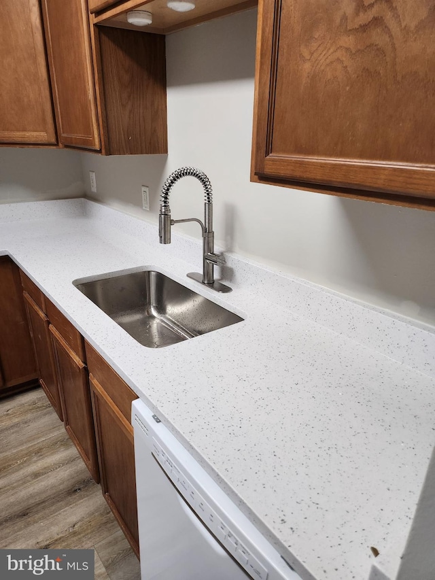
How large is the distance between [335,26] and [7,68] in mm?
1683

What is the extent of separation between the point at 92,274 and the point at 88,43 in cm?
85

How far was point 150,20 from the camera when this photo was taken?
52.5 inches

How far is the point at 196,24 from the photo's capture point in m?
1.41

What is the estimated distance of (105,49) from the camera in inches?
57.5

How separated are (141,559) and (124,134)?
147cm

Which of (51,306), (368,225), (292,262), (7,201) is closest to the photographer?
(368,225)

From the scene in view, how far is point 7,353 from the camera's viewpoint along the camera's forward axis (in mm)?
2092

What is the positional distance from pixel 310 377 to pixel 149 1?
1087 mm

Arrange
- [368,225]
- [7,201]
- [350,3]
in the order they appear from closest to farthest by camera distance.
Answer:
[350,3]
[368,225]
[7,201]

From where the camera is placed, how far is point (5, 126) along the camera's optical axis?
6.13ft

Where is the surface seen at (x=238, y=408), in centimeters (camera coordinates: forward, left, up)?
(86, -5, -26)

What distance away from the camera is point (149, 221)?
2.01 m

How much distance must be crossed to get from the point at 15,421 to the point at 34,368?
0.29m

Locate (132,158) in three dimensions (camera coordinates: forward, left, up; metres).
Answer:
(2.02, 0.44, 0.67)

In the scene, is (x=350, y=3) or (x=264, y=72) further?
(x=264, y=72)

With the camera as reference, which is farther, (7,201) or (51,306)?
(7,201)

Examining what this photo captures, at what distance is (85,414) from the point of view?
4.88 ft

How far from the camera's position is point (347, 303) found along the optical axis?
3.70 feet

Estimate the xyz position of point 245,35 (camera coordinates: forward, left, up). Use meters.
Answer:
(1.26, -0.09, 0.81)

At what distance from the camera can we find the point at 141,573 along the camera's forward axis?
3.71 ft

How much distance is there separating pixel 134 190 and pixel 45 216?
73cm

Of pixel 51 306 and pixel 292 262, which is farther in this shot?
pixel 51 306
